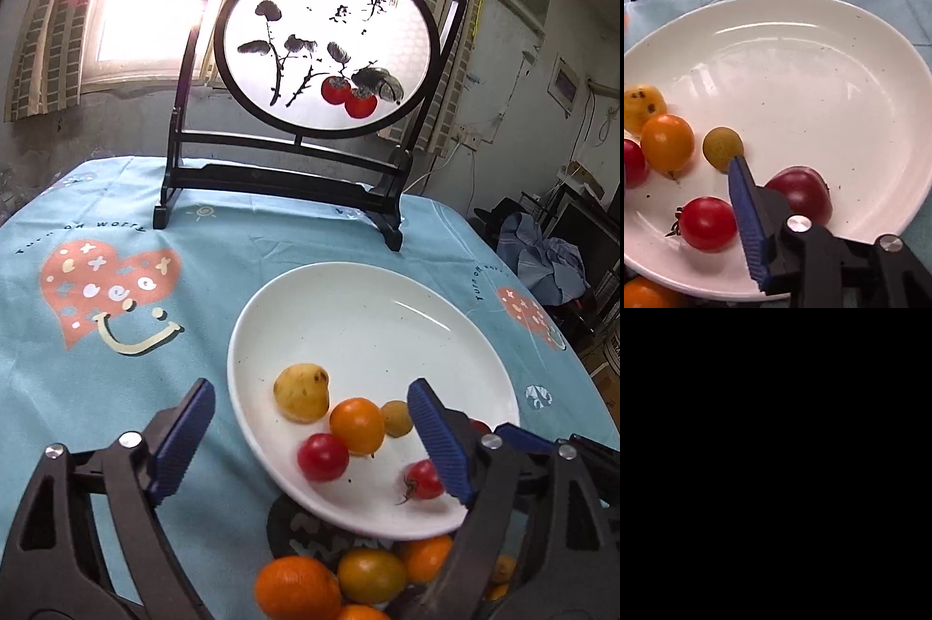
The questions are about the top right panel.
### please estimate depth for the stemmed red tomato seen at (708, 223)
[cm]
16.0 cm

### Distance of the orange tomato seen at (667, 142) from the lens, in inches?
7.3 in

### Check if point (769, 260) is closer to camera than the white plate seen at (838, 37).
Yes

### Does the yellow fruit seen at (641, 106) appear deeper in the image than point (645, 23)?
No

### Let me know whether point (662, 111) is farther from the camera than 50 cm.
No

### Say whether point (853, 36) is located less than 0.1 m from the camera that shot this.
No

